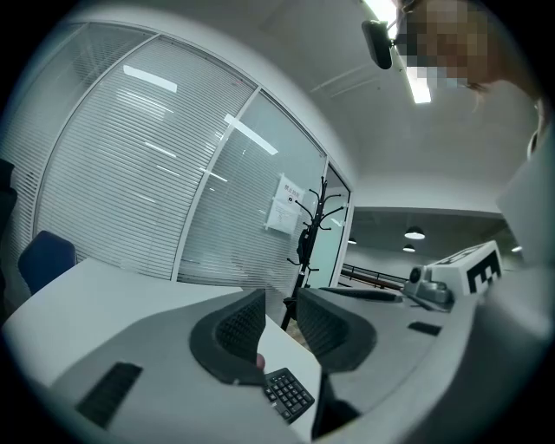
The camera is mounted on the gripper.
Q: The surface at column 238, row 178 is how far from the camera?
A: 0.86 meters
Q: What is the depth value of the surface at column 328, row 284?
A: 1.82 meters
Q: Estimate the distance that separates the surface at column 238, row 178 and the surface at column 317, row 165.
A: 0.97 meters
